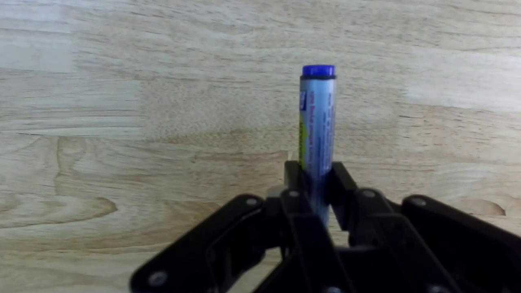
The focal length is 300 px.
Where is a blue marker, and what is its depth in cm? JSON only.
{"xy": [317, 78], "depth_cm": 14.6}
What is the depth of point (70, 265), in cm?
26.8
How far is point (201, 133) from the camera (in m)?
0.262
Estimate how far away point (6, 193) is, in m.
0.254
